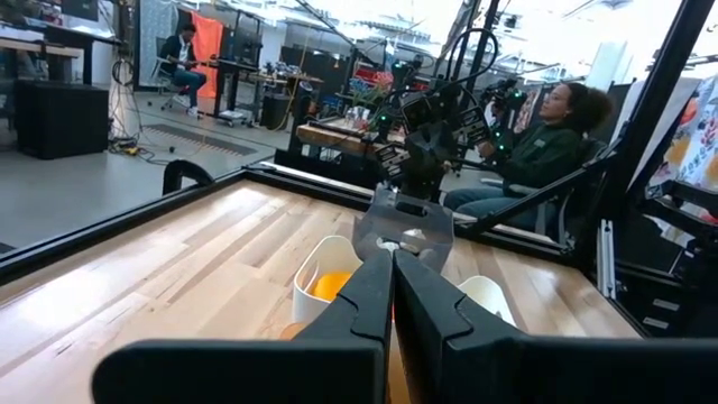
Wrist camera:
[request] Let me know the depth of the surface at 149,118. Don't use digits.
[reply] four hundred ninety-two centimetres
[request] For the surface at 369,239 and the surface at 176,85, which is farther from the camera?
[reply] the surface at 176,85
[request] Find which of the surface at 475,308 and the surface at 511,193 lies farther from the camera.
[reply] the surface at 511,193
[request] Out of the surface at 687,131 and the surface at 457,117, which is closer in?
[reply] the surface at 457,117
